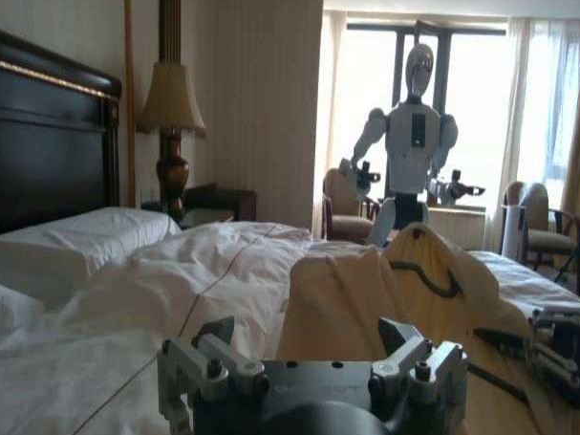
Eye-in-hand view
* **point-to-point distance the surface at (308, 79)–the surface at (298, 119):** 35 centimeters
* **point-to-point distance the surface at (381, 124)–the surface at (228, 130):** 207 centimeters
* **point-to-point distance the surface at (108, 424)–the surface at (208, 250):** 64 centimeters
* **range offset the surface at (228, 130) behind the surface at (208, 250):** 243 centimeters
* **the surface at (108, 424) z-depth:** 39 centimeters
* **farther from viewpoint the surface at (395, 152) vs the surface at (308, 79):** The surface at (308, 79)
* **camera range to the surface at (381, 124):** 180 centimeters
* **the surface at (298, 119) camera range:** 340 centimeters
